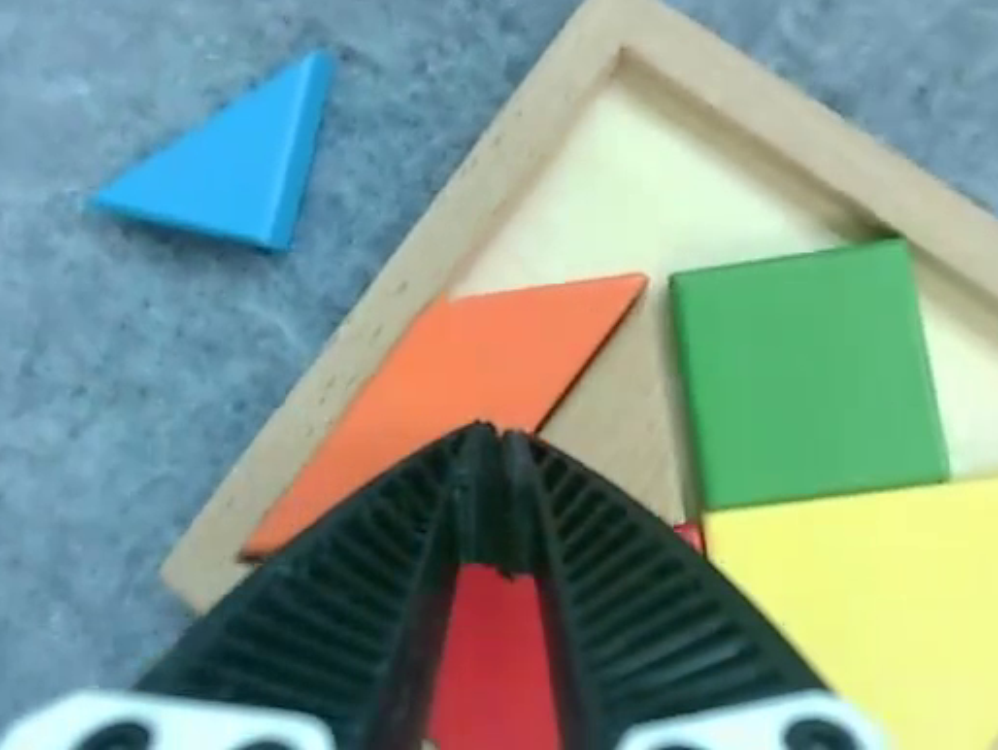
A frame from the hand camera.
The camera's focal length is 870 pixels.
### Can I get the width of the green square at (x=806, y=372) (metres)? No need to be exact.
0.03

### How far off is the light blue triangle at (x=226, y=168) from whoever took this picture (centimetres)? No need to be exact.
14

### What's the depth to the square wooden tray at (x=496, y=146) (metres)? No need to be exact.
0.14

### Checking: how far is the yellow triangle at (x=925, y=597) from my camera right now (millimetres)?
121

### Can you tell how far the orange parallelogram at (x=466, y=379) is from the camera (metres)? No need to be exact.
0.13

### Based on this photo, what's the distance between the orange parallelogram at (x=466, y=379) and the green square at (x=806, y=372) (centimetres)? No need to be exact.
5

